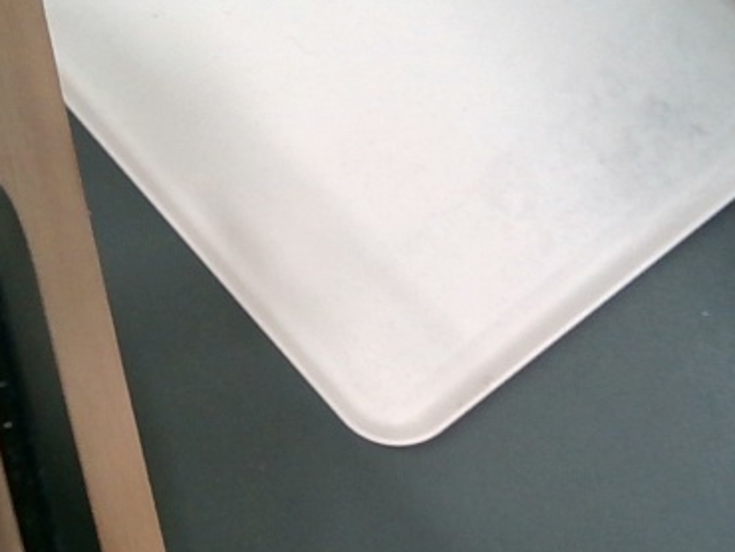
the spot at (483, 84) depth: 36.5 centimeters
estimated depth of the spot at (161, 398): 40.3 centimeters
line length the spot at (34, 481) to the spot at (372, 346): 27.8 centimeters
proximity winner the spot at (34, 481) vs the spot at (372, 346): the spot at (34, 481)
the spot at (92, 435) camera distance: 20.1 centimeters
depth at the spot at (245, 60): 37.5 centimeters
real distance the spot at (716, 104) to the spot at (161, 398): 30.8 centimeters
